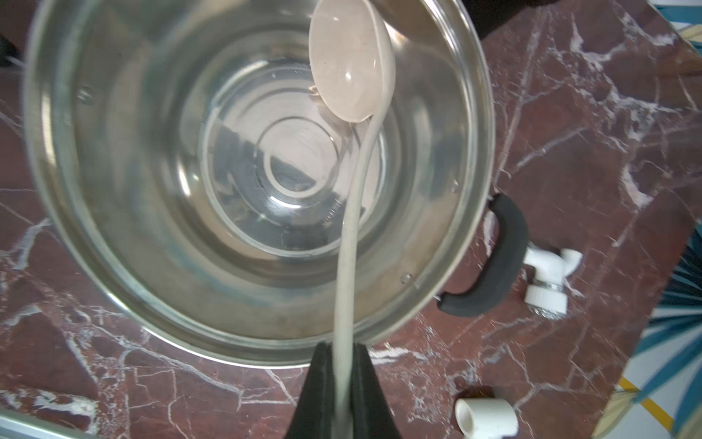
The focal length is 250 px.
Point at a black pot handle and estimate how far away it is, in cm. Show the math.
Location: (469, 304)
Endpoints: (462, 316), (519, 209)
Apparent size = sqrt((519 - 462)**2 + (316 - 209)**2) = 121 px
Real size ~ 7.7 cm
Distance from the camera = focal length * real size / apparent size = 250 * 7.7 / 121 = 15.9 cm
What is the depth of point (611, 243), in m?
0.335
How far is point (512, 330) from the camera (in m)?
0.321
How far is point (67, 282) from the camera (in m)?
0.235
